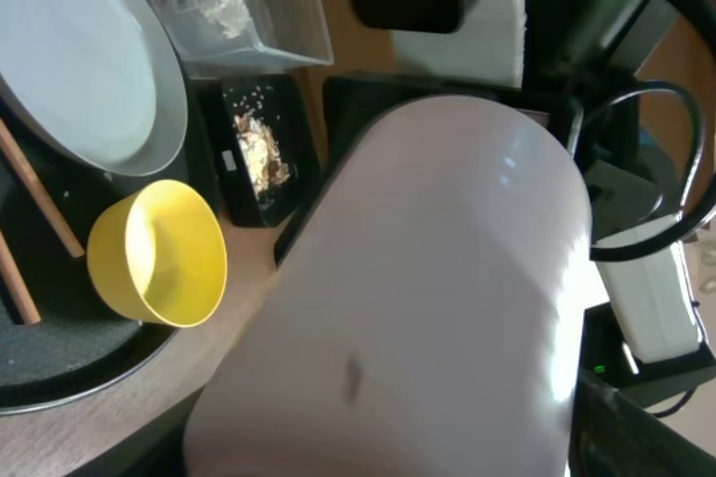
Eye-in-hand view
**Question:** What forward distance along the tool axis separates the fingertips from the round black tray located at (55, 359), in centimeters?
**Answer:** roughly 14.4 centimeters

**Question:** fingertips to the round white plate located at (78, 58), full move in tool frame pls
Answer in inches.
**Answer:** 10.0 inches left, 2.1 inches up and 11.4 inches forward

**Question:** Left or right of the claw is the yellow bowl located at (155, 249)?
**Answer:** left

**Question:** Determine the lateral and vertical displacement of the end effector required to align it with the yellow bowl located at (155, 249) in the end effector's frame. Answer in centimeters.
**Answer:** 22.1 centimeters left and 10.3 centimeters down

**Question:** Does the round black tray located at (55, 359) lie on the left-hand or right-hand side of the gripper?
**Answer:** left

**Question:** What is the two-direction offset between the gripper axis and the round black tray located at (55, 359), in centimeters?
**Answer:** 22.9 centimeters left and 12.1 centimeters down

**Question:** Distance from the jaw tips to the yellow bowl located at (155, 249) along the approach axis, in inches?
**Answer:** roughly 10.4 inches

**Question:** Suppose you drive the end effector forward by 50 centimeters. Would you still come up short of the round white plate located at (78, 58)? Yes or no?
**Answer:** no

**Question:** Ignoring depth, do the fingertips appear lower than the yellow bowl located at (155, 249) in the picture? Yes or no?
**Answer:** yes

